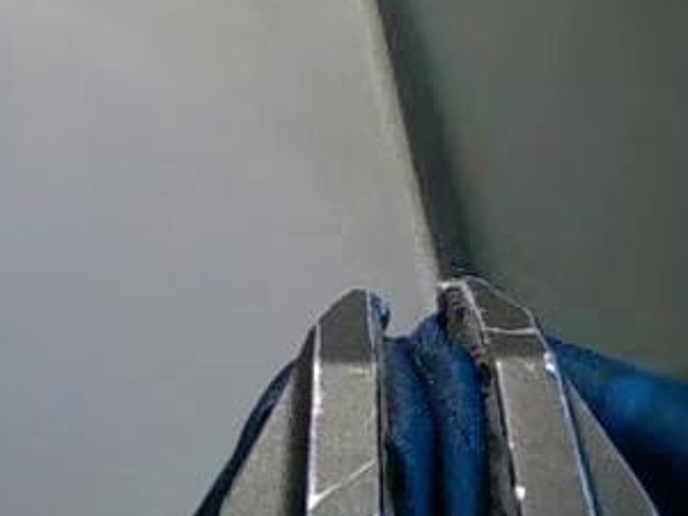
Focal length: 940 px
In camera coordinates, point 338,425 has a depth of eight centimetres.
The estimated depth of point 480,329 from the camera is ten centimetres.
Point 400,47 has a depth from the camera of ninety-six centimetres.
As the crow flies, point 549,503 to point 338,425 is two centimetres.
